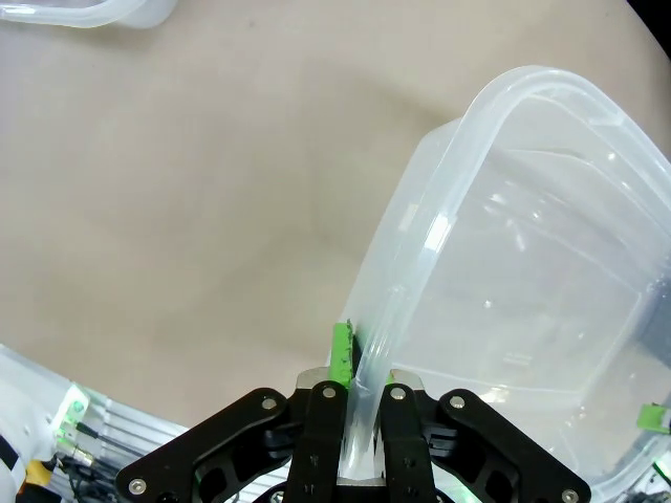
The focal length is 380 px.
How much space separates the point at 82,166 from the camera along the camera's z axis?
234 mm

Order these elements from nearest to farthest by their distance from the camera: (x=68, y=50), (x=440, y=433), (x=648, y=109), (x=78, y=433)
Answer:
(x=440, y=433)
(x=68, y=50)
(x=648, y=109)
(x=78, y=433)

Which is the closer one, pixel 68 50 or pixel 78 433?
pixel 68 50

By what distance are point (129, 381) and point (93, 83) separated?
25.2cm

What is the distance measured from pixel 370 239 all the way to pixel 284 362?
12.6 cm

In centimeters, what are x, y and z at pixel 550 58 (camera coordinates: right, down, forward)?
(19.2, -17.7, 26.7)

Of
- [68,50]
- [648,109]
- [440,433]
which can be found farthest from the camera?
[648,109]

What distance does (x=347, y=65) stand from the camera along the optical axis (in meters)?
0.25

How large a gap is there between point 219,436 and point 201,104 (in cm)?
22.4

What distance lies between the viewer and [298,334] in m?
0.31

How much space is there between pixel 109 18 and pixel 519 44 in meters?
0.30

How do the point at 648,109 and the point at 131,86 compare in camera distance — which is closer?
the point at 131,86

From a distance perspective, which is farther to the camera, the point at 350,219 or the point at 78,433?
the point at 78,433

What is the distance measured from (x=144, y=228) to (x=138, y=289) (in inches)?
1.98

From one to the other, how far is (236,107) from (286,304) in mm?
154

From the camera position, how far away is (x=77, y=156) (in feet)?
0.76

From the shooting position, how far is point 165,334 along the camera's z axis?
0.943 feet

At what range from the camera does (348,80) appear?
25.1 cm

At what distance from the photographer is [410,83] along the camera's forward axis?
0.847ft

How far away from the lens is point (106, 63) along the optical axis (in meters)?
0.21

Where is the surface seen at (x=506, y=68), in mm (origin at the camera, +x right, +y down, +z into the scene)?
(141, -156, 265)

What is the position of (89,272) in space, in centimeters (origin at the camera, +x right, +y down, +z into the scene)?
(-19.6, 1.3, 26.0)

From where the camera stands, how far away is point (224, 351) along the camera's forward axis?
30.1 centimetres
